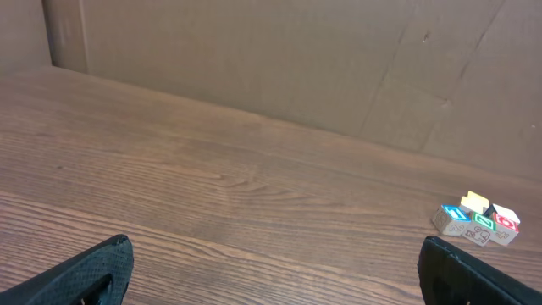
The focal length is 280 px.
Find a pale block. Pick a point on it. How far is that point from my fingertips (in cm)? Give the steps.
Where the fingertips would meet: at (269, 250), depth ≈ 9.5 cm
Pale block: at (478, 233), depth ≈ 38.5 cm
Ahead = object depth - fingertip depth = 38.5 - 9.5 = 29.0 cm
Right of the fingertips ≈ 29.3 cm
Down from the fingertips ≈ 7.9 cm
Straight-line distance = sqrt(ahead^2 + right^2 + down^2) = sqrt(29.0^2 + 29.3^2 + 7.9^2) = 42.0 cm
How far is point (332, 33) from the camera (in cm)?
53.2
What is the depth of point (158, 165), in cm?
39.0
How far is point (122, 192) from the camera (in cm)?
33.0
